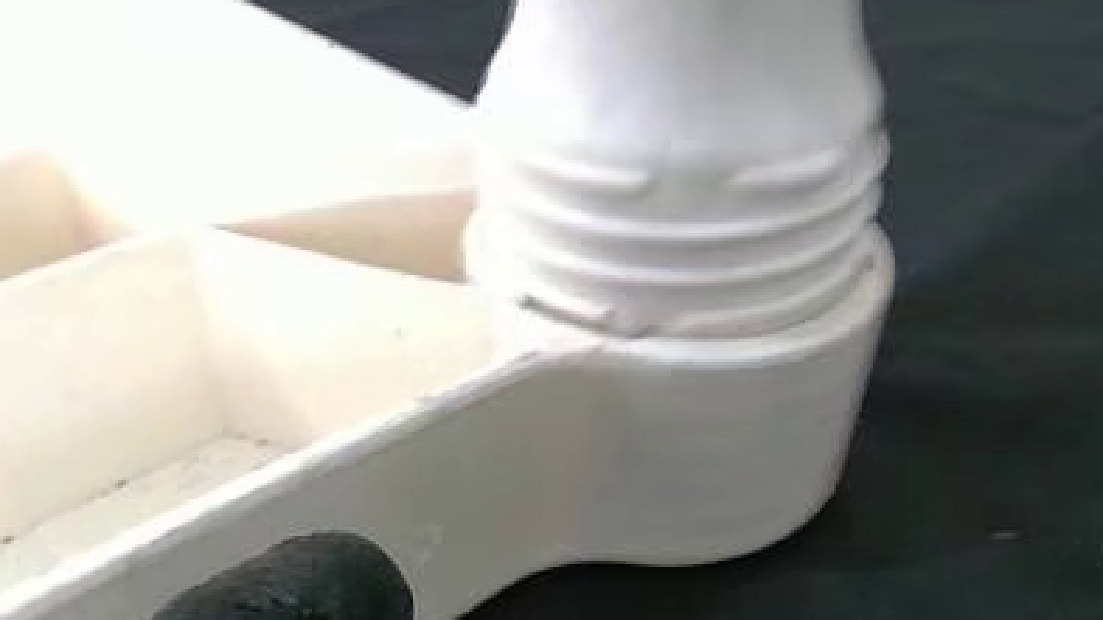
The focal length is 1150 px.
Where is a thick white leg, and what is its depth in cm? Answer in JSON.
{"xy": [680, 133], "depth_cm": 14.9}
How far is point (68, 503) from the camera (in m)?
0.195
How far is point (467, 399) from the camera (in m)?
0.148
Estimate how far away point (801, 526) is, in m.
0.194
